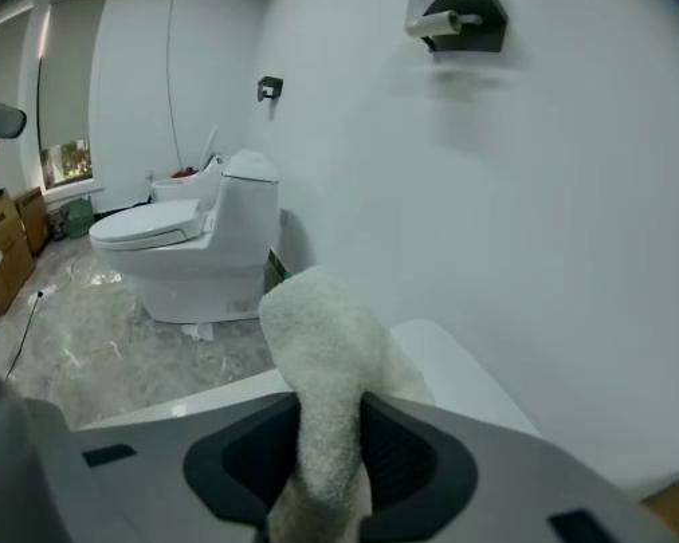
the spot at (185, 177) distance from viewpoint:
53.9 inches
depth excess of the spot at (473, 405) over the spot at (330, 447):
5.1 inches
the spot at (454, 138) distance from lens:
13.2 inches
measured depth of the spot at (287, 270):
43.1 inches
camera distance the spot at (289, 272) minus the spot at (451, 149):
29.3 inches
true distance the spot at (287, 270) to the spot at (473, 405):
40.2 inches
